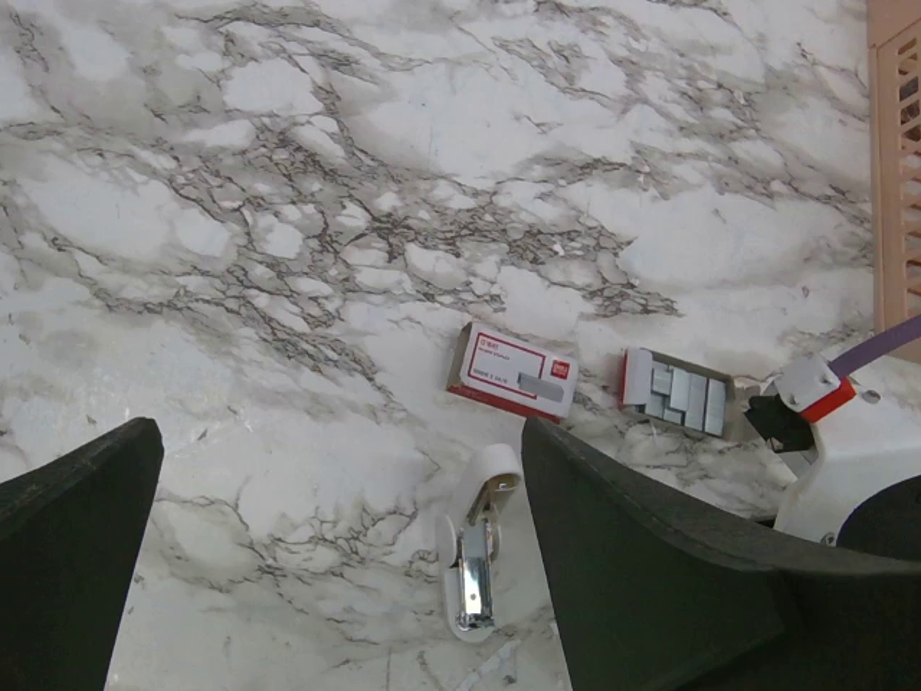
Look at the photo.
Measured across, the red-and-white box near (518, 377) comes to 4.0 centimetres.
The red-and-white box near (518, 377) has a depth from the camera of 34.8 centimetres.
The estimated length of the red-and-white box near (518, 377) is 7.2 centimetres.
